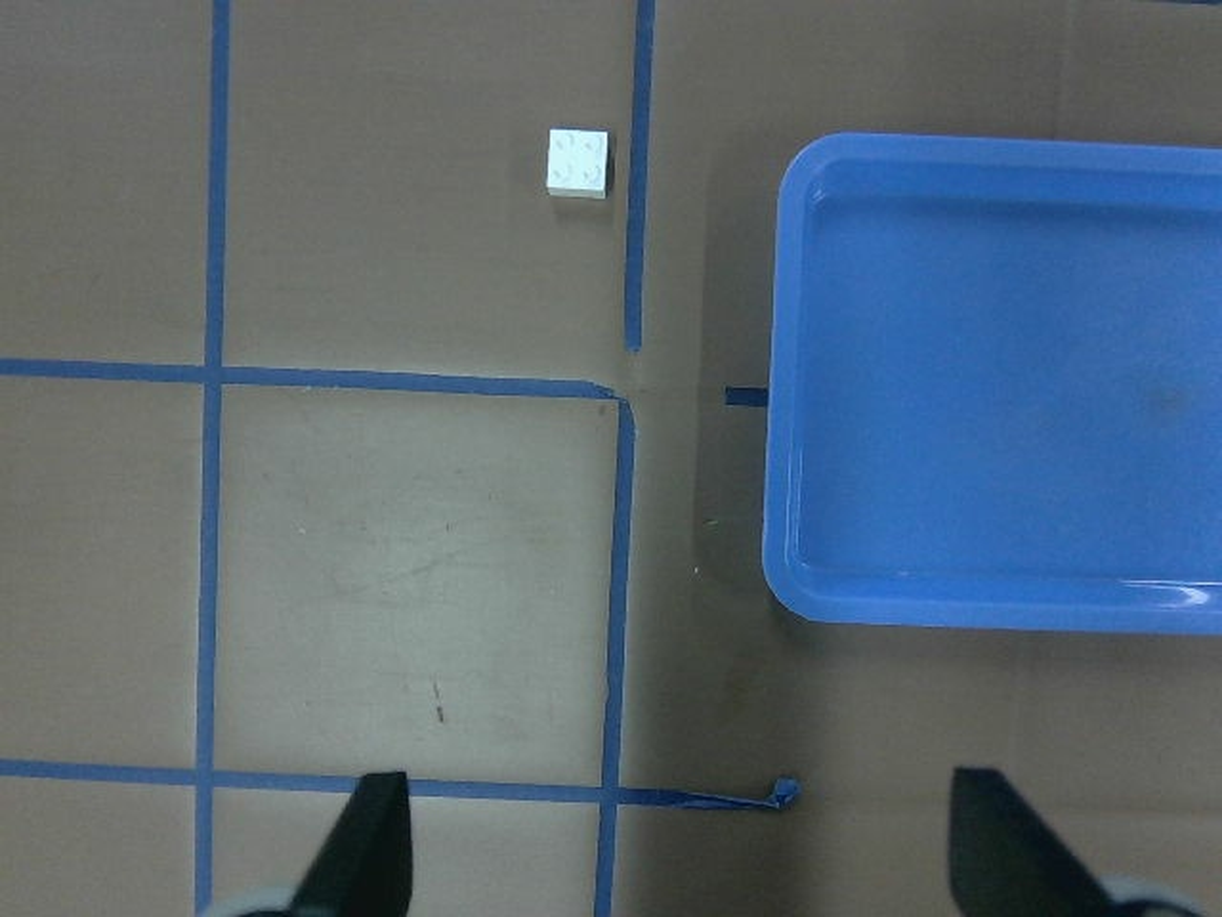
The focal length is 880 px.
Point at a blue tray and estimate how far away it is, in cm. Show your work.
Location: (995, 400)
Endpoints: (991, 627), (1005, 142)
Size in the image = sqrt((1005 - 991)^2 + (627 - 142)^2) = 485 px
Physical size ≈ 26.4 cm
Distance from the camera = focal length * physical size / size in the image = 880 * 26.4 / 485 = 47.9 cm
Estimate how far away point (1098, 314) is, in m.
0.509
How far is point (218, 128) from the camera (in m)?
0.511
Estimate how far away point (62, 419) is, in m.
0.520
